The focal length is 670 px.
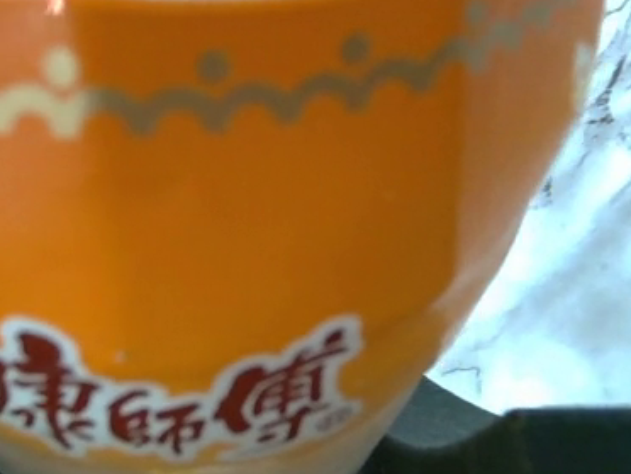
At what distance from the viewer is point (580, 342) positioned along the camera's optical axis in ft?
0.920

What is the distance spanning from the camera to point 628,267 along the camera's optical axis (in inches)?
10.72

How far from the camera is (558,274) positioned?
286 millimetres

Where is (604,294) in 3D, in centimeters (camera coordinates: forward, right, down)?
(27.7, 11.3, 2.2)

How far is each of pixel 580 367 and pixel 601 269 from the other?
40 mm

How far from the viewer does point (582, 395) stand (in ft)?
0.914

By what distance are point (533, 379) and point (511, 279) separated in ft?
0.138

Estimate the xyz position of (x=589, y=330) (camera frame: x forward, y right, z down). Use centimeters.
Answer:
(27.9, 10.8, 3.7)

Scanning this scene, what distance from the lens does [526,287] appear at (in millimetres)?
293

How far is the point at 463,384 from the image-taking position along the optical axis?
0.305 meters

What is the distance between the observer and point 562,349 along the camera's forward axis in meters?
0.284

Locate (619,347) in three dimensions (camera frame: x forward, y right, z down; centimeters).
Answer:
(27.2, 11.7, 4.2)

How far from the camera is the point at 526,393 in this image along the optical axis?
0.954 ft

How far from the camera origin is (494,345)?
29.9cm
